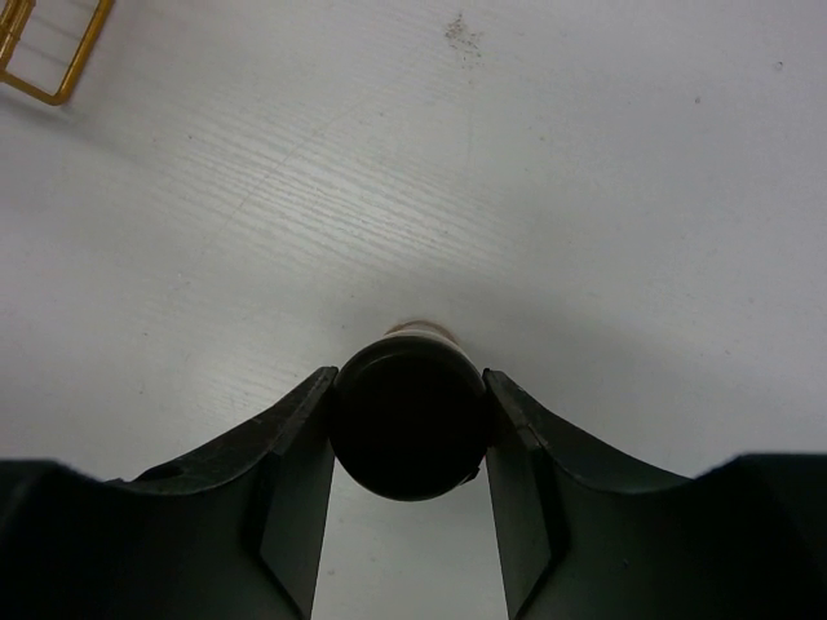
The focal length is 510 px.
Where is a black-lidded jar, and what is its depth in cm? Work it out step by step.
Location: (407, 438)
Endpoints: (363, 350), (457, 486)
Span in pixels = √((457 − 363)² + (486 − 350)²) = 165 px
Real span ≈ 3.9 cm
Depth = focal length × real span ÷ span in pixels = 510 × 3.9 ÷ 165 = 12.1 cm
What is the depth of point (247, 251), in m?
0.220
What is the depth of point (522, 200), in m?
0.222
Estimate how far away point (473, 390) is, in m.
0.119
